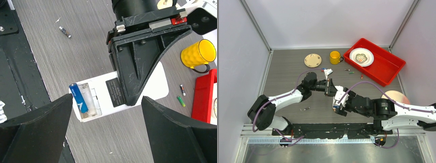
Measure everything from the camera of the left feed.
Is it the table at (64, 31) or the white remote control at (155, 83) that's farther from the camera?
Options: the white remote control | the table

the table

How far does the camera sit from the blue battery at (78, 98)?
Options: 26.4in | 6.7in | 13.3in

6.7in

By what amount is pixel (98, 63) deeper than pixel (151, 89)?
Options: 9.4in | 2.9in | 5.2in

9.4in

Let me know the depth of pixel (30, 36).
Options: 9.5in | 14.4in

14.4in

